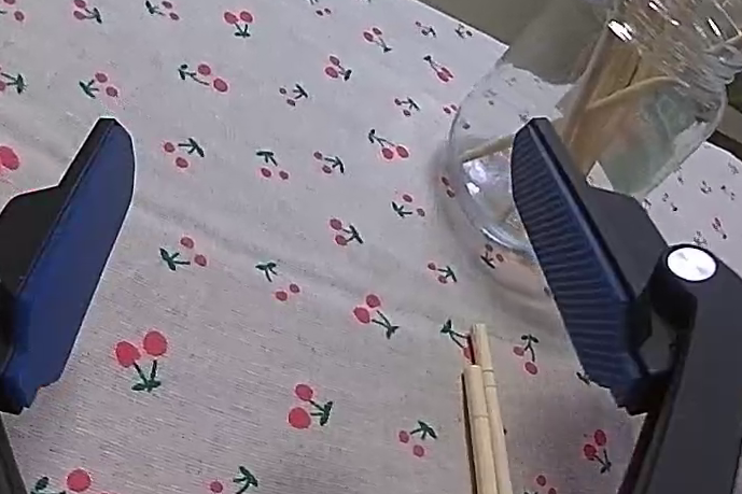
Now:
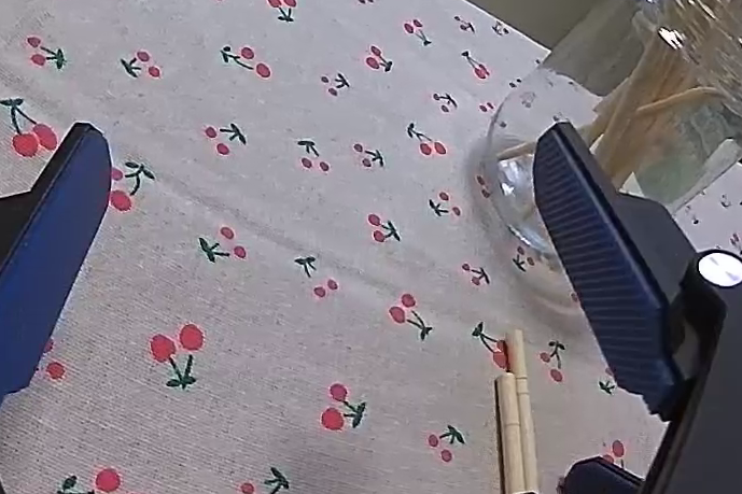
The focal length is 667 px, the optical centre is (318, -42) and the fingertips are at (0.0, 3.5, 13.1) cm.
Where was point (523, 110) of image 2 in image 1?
[487, 109]
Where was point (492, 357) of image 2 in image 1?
[462, 353]
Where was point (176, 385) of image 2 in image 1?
[141, 389]
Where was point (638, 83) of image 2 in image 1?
[594, 76]
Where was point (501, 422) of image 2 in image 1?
[469, 415]
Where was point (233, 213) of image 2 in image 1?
[193, 224]
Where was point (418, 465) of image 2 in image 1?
[390, 461]
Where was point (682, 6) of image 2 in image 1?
out of view
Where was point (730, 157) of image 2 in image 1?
[695, 141]
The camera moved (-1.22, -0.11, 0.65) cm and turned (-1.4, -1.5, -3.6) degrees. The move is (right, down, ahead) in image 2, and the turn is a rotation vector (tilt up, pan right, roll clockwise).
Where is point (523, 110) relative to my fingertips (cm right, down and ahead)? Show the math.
Same point in image 1: (487, 109)
Lens distortion: too large to triangulate
Estimated depth ≈ 25.4 cm
Right of the camera ≈ 8.3 cm
Down from the camera ≈ 6.1 cm
From the fingertips = (right, down, depth) − fingertips = (8.3, 6.1, 25.4) − (0.0, 3.5, 13.1) = (8.3, 2.6, 12.3) cm
Between the fingers? no
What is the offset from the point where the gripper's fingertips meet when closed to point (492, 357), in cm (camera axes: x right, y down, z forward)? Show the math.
Same point in image 1: (462, 353)
Lens distortion: too large to triangulate
Estimated depth ≈ 18.2 cm
Right of the camera ≈ 5.6 cm
Down from the camera ≈ 12.9 cm
From the fingertips = (right, down, depth) − fingertips = (5.6, 12.9, 18.2) − (0.0, 3.5, 13.1) = (5.6, 9.4, 5.1) cm
Between the fingers? no
